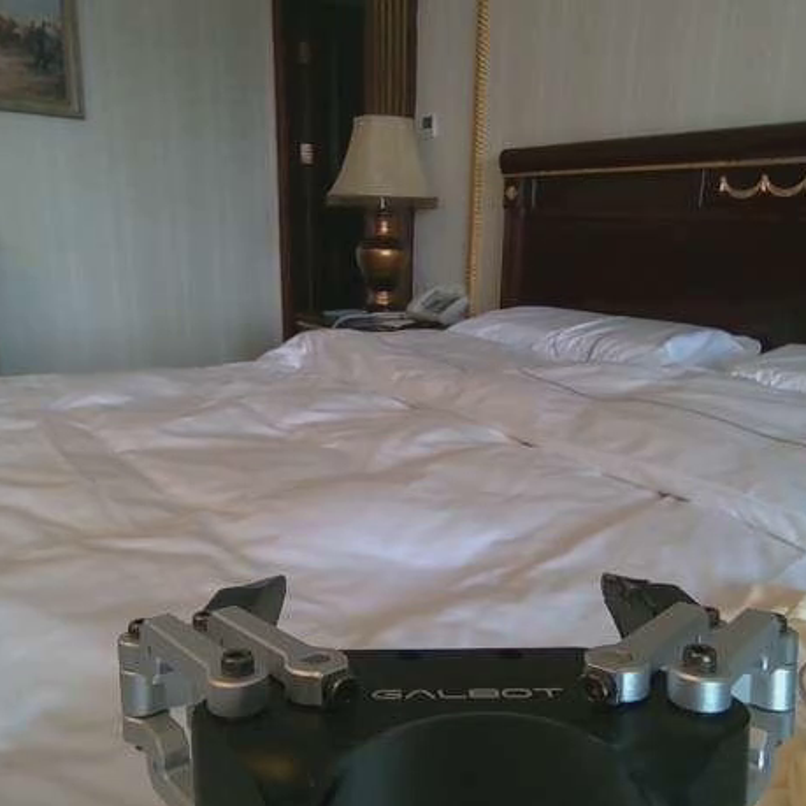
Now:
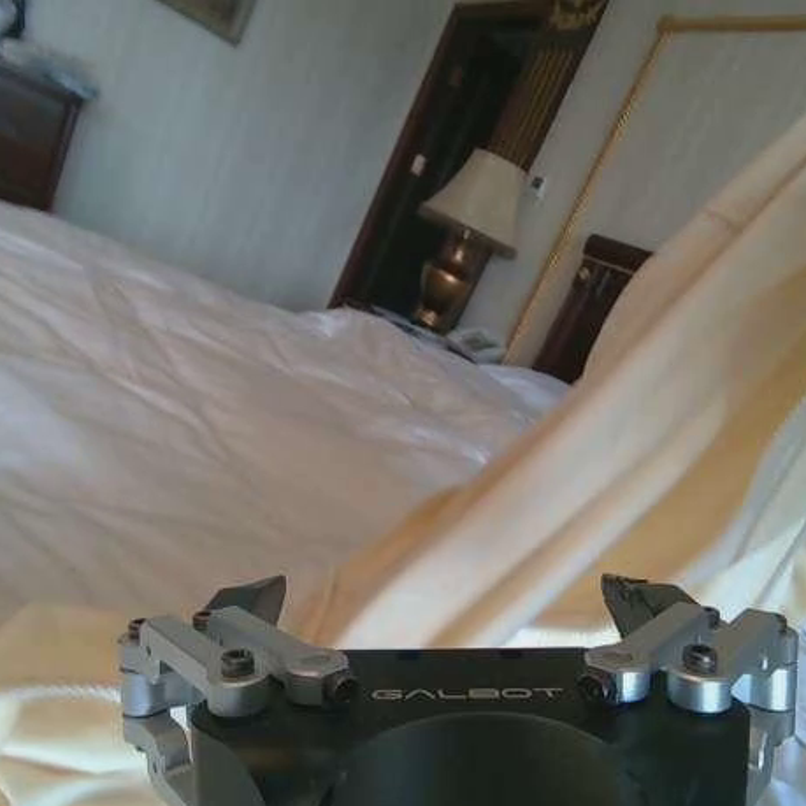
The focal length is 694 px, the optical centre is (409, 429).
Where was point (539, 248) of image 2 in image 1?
[458, 185]
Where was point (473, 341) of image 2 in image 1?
[434, 304]
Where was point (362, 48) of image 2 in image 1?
[203, 66]
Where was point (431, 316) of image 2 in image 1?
[383, 297]
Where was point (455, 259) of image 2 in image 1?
[382, 231]
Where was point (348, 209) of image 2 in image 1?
[260, 226]
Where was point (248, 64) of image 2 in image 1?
[105, 131]
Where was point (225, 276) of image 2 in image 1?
[175, 342]
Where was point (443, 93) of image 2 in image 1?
[299, 75]
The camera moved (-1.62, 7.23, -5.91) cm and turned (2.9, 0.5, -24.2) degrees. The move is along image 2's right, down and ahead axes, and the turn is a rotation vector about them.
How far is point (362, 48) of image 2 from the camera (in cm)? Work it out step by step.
In image 1: (203, 66)
Lens distortion: small
Corrected for the turn = (203, 66) rotated by (-2.9, -0.5, 24.2) degrees = (358, 56)
Shift in y = 56 - 48 = 8 px, too small to triangulate
Estimated depth ≈ 358.7 cm
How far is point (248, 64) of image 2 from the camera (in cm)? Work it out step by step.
In image 1: (105, 131)
Lens distortion: small
Corrected for the turn = (105, 131) rotated by (-2.9, -0.5, 24.2) degrees = (244, 73)
Shift in y = 73 - 64 = 9 px, too small to triangulate
Estimated depth ≈ 336.2 cm
